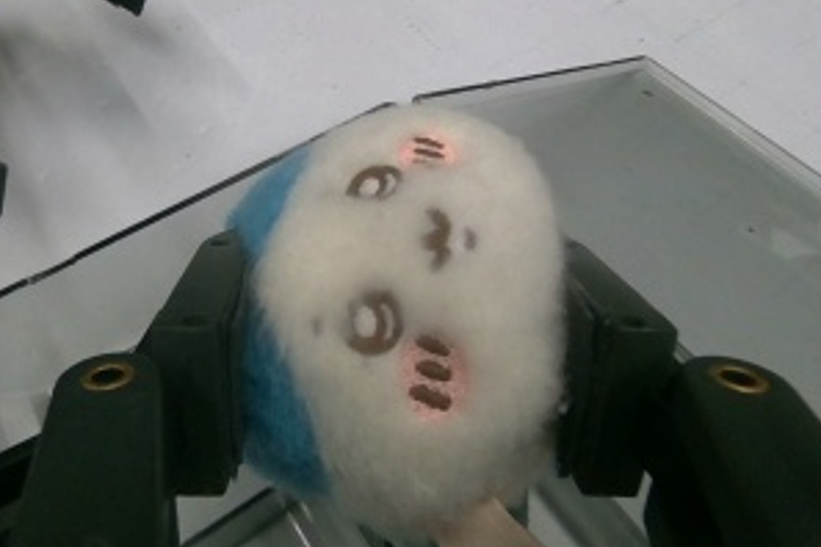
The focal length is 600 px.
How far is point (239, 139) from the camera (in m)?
0.21
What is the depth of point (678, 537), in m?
0.06
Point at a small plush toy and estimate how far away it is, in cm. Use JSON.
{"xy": [393, 222], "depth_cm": 8.5}
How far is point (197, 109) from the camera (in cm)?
21.5
